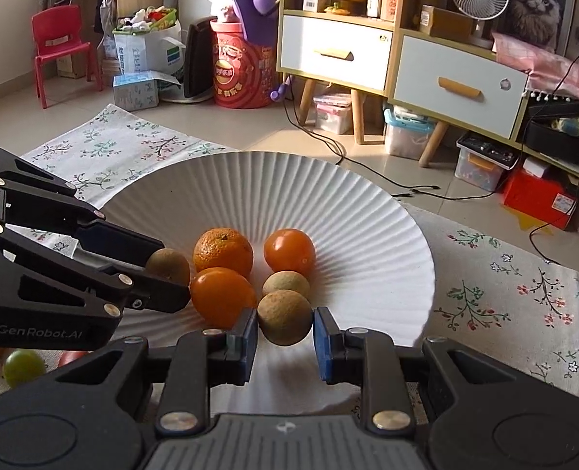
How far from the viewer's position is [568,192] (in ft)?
2.58

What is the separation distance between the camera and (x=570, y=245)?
79.9 cm

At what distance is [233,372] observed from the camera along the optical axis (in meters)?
0.10

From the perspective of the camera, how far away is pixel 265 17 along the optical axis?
3.492 ft

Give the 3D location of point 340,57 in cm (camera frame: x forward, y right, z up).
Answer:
(95.5, 15.0, 51.6)

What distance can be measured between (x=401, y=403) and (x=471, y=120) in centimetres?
98.8

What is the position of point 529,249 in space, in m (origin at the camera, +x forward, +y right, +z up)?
(0.781, 0.617, -0.039)

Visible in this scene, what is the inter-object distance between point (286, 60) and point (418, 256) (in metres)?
1.04

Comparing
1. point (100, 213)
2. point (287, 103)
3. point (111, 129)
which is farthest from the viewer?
point (287, 103)

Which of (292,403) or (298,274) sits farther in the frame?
(298,274)

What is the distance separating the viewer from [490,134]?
0.85m

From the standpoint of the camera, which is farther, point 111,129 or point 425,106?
point 425,106

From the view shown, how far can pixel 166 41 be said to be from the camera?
1.31 meters

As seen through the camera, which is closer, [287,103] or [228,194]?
[228,194]

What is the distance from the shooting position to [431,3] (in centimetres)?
83.9

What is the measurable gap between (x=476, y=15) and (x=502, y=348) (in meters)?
0.99

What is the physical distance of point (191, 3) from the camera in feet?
4.63

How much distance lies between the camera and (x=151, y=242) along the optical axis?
189mm

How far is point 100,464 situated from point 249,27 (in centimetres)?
127.5

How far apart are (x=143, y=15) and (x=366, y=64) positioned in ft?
3.28

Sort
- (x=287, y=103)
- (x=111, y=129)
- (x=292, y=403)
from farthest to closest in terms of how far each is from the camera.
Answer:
(x=287, y=103)
(x=111, y=129)
(x=292, y=403)

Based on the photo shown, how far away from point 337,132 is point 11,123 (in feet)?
4.81

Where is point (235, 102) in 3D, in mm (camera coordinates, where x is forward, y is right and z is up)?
(1288, -203, 499)
